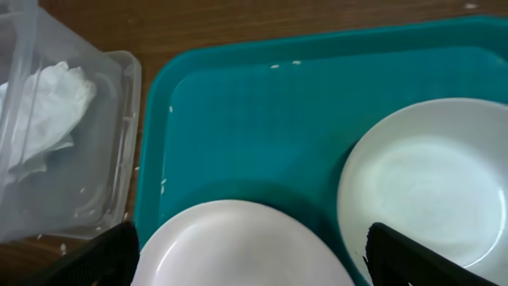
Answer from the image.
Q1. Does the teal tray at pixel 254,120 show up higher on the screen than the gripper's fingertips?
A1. Yes.

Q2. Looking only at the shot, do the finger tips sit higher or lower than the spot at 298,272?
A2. Higher.

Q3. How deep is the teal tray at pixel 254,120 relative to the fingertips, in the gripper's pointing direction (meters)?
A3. 0.138 meters.

